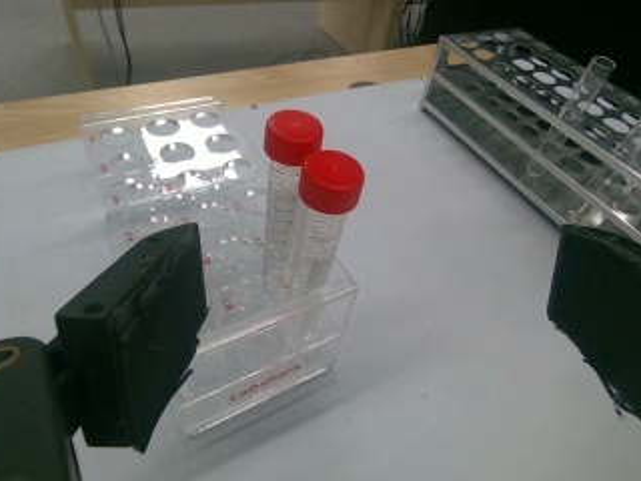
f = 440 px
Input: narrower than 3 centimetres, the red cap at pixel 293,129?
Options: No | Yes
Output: Yes
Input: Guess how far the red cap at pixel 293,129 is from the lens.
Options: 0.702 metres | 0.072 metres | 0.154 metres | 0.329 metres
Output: 0.154 metres
